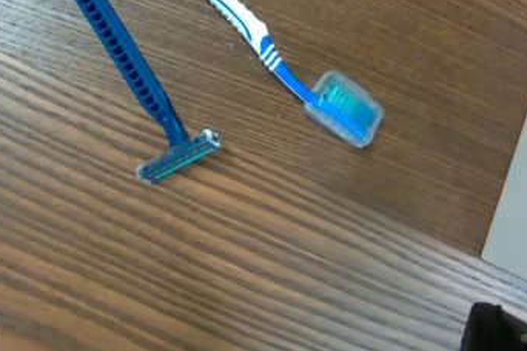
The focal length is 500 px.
After a horizontal flip of the picture, would the blue razor @ (188, 150) sit further to the left or right than the blue-white toothbrush @ (339, 103)? Answer: right
If this photo were flipped horizontally, which side of the blue-white toothbrush @ (339, 103) would the blue razor @ (188, 150) appear on, right or left? Answer: right
